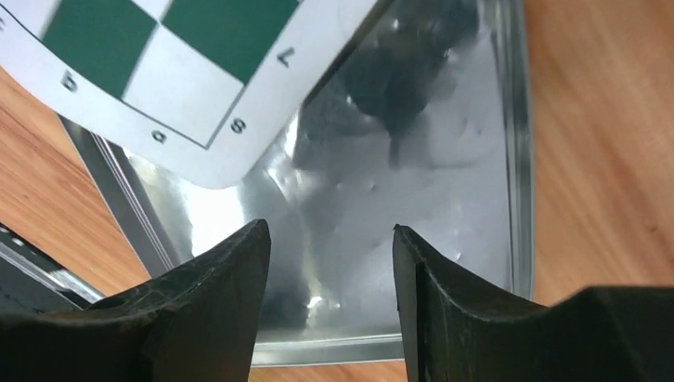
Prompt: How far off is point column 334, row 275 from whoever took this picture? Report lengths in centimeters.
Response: 20.8 cm

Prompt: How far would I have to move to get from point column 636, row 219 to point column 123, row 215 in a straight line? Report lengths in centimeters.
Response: 24.1 cm

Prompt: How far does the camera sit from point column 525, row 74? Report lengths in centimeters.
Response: 14.5 cm

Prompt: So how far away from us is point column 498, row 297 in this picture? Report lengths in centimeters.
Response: 7.7 cm

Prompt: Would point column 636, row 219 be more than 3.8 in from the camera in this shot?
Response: Yes

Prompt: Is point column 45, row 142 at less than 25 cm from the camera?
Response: Yes

